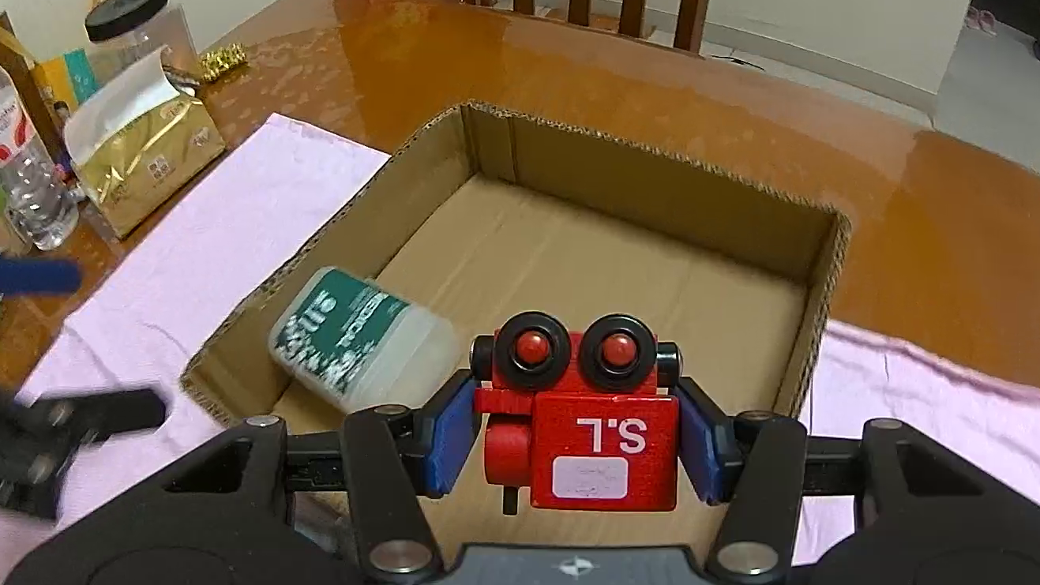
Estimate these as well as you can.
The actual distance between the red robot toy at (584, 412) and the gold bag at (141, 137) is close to 47.3 cm.
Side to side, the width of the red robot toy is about 4.4 cm.
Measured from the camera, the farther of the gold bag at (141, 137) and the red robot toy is the gold bag.
